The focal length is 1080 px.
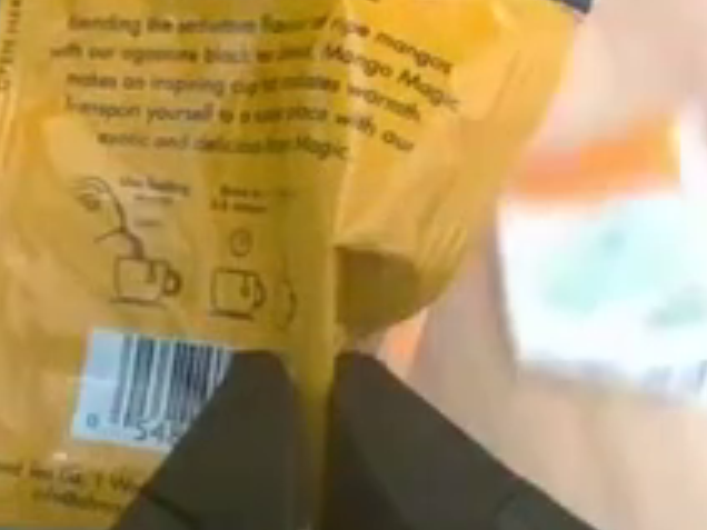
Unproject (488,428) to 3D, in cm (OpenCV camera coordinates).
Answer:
(3.1, 3.9, 26.9)

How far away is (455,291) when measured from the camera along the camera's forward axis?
0.284m

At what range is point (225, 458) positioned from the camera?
0.262 ft

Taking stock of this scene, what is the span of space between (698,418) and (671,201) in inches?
2.24

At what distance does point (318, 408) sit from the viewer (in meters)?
0.094

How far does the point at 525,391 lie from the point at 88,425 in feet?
0.590

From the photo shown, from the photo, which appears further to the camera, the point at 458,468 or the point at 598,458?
the point at 598,458

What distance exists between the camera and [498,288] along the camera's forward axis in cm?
28.7

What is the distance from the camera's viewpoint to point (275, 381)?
97mm

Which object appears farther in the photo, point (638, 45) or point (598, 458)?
point (638, 45)

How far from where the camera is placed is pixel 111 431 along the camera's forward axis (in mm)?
109

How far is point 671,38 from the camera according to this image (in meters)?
0.338

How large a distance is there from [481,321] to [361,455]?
0.201 m

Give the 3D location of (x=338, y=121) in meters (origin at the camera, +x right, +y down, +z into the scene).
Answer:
(-0.002, -0.014, 0.106)

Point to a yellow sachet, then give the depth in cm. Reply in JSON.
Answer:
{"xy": [218, 185], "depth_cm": 11.1}

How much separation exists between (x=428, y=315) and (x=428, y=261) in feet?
0.556

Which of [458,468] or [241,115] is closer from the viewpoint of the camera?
[458,468]

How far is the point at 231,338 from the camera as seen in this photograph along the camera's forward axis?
0.109m
